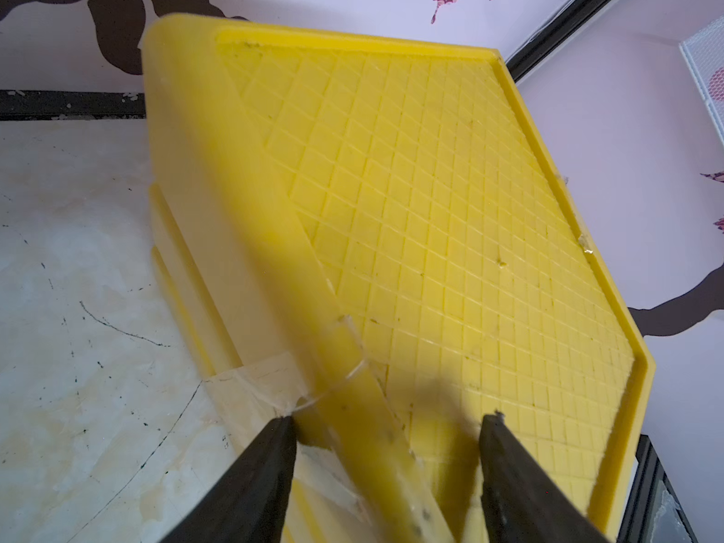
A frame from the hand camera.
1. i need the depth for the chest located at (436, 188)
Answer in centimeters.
Approximately 11.4cm
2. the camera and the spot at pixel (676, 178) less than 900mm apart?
Yes
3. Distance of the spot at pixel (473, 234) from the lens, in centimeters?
Approximately 11.8cm
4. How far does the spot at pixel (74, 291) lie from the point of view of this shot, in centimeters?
Approximately 22.5cm
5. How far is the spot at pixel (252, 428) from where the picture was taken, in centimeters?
Approximately 14.5cm
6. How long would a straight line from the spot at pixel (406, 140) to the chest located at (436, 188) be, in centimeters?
Approximately 2.0cm
